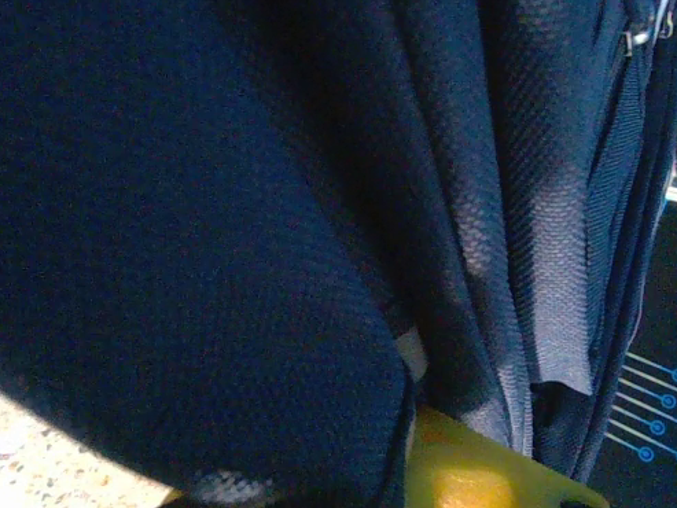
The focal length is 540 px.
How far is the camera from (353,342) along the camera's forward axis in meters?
0.064

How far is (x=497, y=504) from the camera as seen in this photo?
68 millimetres

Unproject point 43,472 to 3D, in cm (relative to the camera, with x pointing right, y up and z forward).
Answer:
(-8.1, -6.0, 15.3)

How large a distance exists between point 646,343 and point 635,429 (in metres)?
0.114

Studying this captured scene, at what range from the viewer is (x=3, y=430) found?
141 mm

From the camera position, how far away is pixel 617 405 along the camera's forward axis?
693mm

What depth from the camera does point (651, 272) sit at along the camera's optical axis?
72.9 cm

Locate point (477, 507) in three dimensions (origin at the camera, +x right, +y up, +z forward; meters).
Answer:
(0.019, -0.034, 0.071)

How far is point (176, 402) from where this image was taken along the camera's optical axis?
0.053m

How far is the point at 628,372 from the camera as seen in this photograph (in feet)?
2.298

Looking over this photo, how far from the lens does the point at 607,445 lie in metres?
0.687

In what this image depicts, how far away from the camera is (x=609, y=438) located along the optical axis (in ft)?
2.260

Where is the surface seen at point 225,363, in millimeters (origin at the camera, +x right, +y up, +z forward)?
(-11, -11, 55)

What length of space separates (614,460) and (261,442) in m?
0.766

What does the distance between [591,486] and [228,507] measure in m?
0.769
